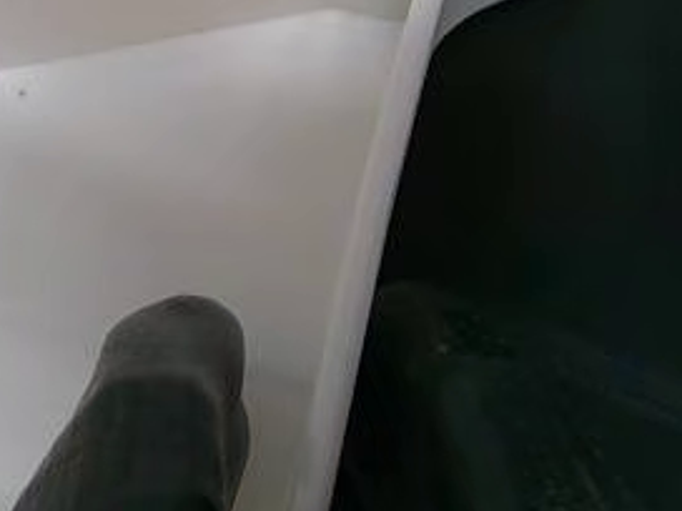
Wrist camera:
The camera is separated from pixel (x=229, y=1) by 5 in.
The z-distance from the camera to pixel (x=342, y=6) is 5 in.
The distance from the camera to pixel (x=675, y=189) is 5 in.
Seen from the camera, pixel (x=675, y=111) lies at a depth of 5 in.
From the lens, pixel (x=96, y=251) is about 5 in away.
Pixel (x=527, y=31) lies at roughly 5 in from the camera.
